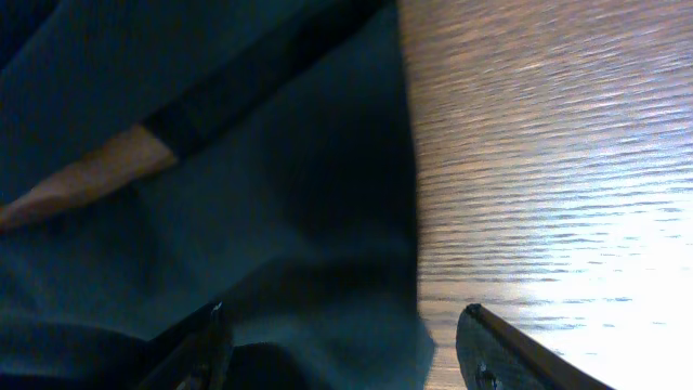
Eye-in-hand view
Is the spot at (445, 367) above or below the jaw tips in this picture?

Below.

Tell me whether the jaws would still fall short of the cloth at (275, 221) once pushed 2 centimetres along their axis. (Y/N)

Y.

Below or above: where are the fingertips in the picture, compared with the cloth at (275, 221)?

Below.

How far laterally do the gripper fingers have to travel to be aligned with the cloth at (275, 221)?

1.0 inches to the left.

